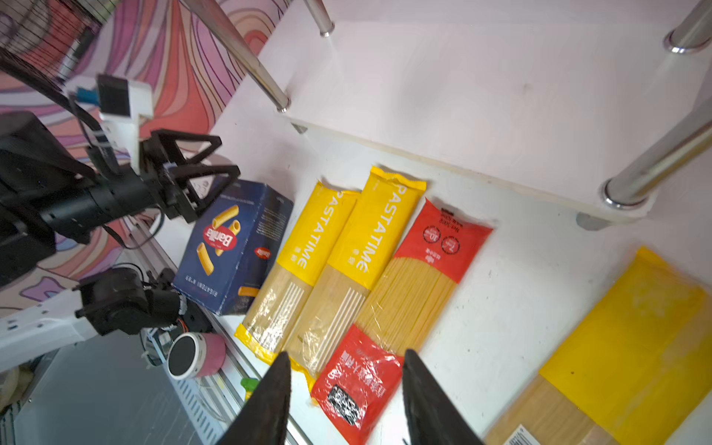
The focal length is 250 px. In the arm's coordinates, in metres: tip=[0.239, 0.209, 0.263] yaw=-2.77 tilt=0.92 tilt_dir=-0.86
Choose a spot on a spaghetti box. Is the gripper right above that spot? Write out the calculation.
Spaghetti box: pixel (238, 230)
Where the gripper would land: (416, 339)
Gap right in the picture ≈ -0.251 m
Gap up in the picture ≈ 0.148 m
Picture right, in the arm's axes = (cos(yaw), sin(yaw)) = (cos(-2.77), sin(-2.77)) = (-0.932, -0.363)
Picture up, in the arm's axes = (-sin(yaw), cos(yaw)) = (0.363, -0.932)
Move = gap right × picture right + gap up × picture up = -0.251 × (-0.932, -0.363) + 0.148 × (0.363, -0.932) = (0.288, -0.047) m
Goal = tip + move = (0.239, 0.209) + (0.288, -0.047) = (0.527, 0.162) m
Length of the move = √(0.288² + (-0.047)²) = 0.292 m
Lined up (within 0.02 m)? 0.292 ≥ 0.02, so no
